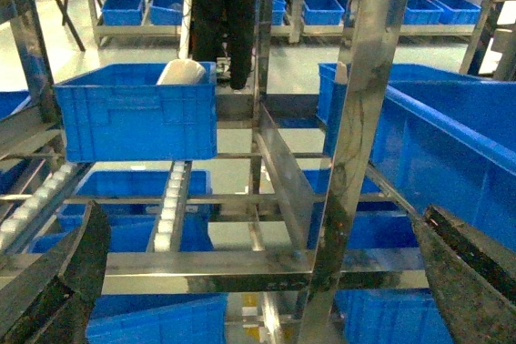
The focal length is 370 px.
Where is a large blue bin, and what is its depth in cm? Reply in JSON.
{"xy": [120, 117], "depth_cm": 73.7}
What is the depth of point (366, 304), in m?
0.735
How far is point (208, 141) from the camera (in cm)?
76.8
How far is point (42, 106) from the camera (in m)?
1.094
